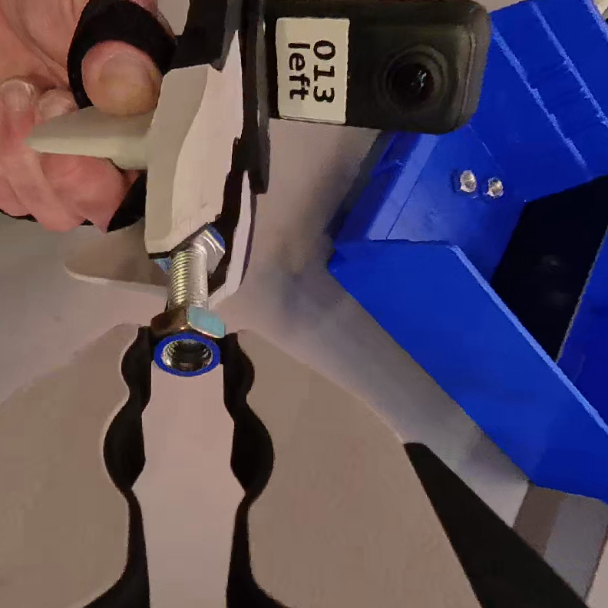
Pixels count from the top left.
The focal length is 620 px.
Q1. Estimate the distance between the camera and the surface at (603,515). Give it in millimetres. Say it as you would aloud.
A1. five hundred eighty-one millimetres

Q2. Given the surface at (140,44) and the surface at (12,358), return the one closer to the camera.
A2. the surface at (140,44)

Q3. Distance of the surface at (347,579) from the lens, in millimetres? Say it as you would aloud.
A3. seventy-three millimetres

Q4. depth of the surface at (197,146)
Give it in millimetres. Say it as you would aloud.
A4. one hundred fifty-seven millimetres

